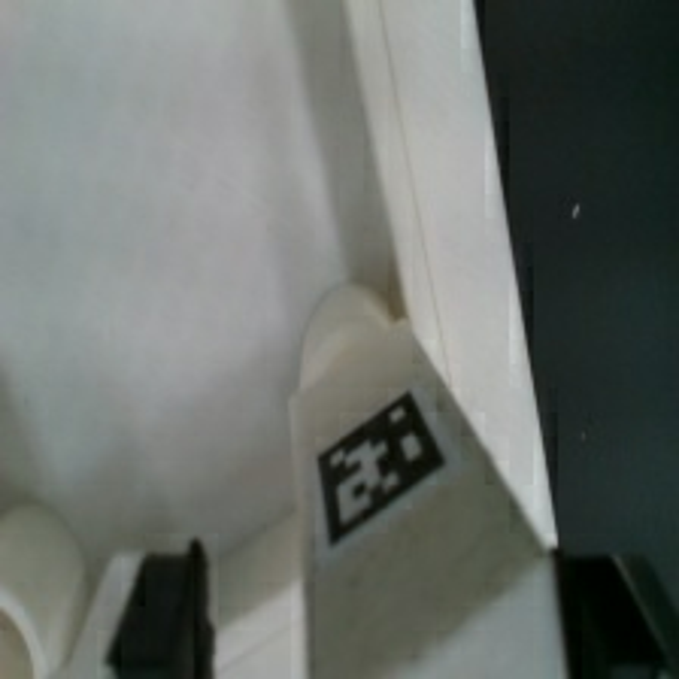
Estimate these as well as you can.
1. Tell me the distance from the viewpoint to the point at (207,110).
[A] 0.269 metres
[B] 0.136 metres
[B] 0.136 metres
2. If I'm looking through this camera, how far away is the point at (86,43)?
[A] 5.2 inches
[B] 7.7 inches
[A] 5.2 inches
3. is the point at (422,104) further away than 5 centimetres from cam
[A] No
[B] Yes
[B] Yes
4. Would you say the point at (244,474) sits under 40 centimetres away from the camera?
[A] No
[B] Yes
[B] Yes
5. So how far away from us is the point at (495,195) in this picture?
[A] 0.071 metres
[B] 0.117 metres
[B] 0.117 metres
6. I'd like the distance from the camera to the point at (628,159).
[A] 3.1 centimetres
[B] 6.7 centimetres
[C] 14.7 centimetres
[C] 14.7 centimetres
